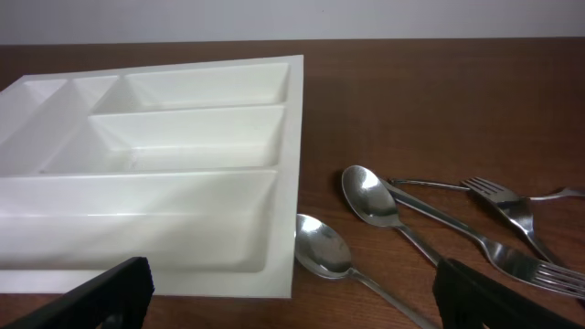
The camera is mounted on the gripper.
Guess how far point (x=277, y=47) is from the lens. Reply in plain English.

Point (x=277, y=47) sits about 56.8 cm away.

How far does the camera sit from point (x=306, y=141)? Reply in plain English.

36.0 cm or so.

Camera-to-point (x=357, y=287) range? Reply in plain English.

Around 22.9 cm.

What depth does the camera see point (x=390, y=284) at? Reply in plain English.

It's about 22.9 cm away.

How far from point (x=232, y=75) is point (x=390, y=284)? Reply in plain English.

About 33.0 cm, straight-line.

